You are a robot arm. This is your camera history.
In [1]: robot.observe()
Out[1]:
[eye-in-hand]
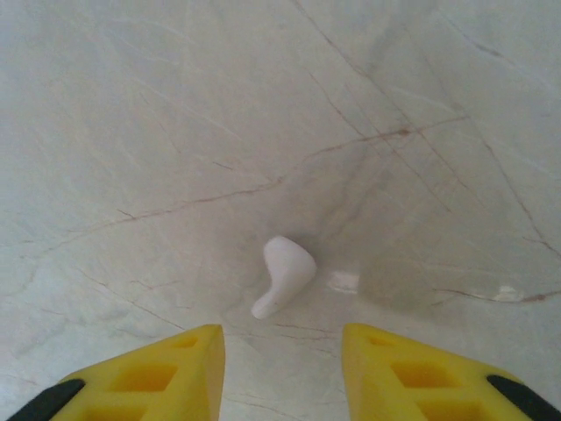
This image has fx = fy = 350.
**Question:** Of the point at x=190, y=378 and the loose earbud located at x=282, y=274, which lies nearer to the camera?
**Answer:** point at x=190, y=378

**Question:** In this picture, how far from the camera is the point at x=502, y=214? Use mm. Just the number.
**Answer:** 83

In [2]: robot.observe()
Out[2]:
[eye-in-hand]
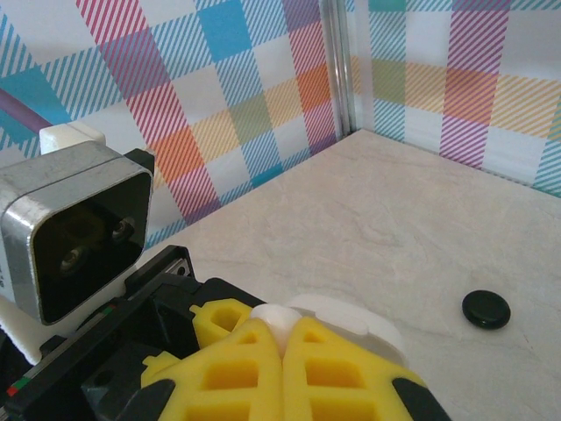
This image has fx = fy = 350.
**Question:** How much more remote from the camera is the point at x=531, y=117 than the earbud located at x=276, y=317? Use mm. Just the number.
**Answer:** 432

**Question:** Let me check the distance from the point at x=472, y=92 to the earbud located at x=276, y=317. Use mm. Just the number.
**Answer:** 634

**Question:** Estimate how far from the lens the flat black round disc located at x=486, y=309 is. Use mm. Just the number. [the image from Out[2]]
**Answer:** 396

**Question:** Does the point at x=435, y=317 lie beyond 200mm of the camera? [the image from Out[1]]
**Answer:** Nope

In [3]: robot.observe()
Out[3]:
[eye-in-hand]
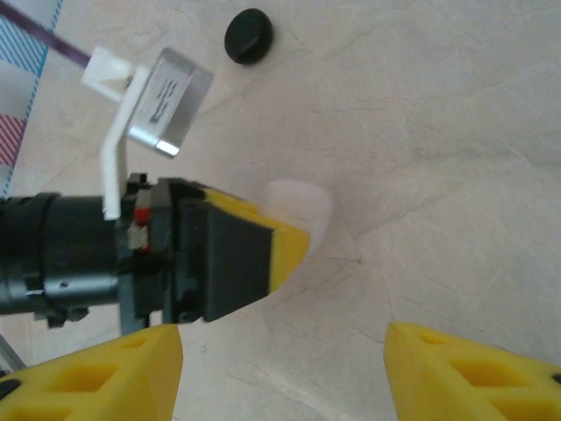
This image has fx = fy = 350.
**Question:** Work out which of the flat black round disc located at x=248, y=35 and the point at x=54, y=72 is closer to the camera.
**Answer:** flat black round disc located at x=248, y=35

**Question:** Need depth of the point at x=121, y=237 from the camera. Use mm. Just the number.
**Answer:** 142

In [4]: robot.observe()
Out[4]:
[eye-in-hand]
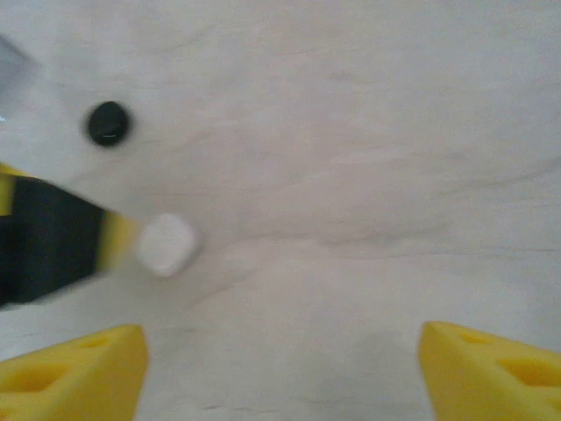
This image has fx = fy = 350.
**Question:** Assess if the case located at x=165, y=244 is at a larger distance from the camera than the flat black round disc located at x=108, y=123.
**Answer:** Nope

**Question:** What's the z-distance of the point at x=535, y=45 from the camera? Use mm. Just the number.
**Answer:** 273

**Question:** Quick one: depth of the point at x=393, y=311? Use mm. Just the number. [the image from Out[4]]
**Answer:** 228

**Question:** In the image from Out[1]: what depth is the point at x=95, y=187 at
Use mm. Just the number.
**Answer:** 127

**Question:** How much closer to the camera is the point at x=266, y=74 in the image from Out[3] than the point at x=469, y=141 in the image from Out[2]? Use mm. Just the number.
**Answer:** 315

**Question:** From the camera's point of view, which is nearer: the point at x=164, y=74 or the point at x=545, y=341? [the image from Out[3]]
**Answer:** point at x=164, y=74

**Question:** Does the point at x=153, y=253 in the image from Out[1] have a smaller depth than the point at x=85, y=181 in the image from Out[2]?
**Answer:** Nope

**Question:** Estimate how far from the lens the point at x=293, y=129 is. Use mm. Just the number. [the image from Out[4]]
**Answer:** 301

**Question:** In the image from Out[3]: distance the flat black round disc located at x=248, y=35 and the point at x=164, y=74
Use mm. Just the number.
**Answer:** 194

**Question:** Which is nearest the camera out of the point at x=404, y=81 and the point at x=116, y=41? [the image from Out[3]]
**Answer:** point at x=404, y=81

